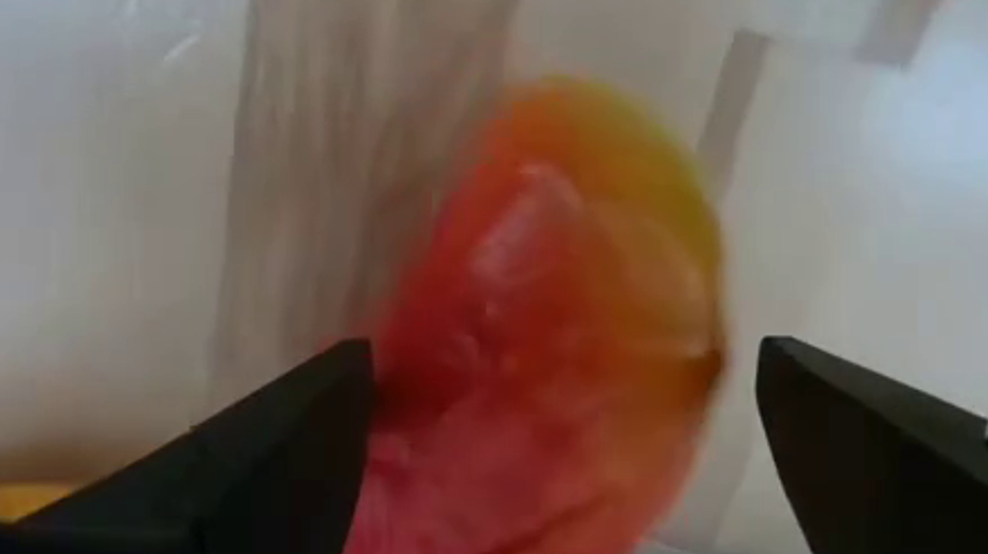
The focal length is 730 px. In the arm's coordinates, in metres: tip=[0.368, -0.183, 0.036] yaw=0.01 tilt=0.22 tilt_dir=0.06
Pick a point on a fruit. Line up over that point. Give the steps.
Fruit: pixel (559, 327)
Spot straight below the gripper: (564, 351)
Error right in the picture ≈ -0.001 m
Error up in the picture ≈ 0.004 m
Picture right, in the arm's axes = (cos(yaw), sin(yaw)) = (cos(0.01), sin(0.01)) = (1.000, 0.010)
Picture up, in the arm's axes = (-sin(yaw), cos(yaw)) = (-0.010, 1.000)
Move = error right * picture right + error up * picture up = -0.001 * (1.000, 0.010) + 0.004 * (-0.010, 1.000) = (-0.001, 0.004) m
Goal = tip + move = (0.368, -0.183) + (-0.001, 0.004) = (0.367, -0.179) m
Distance to move = sqrt((-0.001)^2 + 0.004^2) = 0.004 m
Lined up before the move (within 0.02 m)? 0.004 < 0.02, so yes
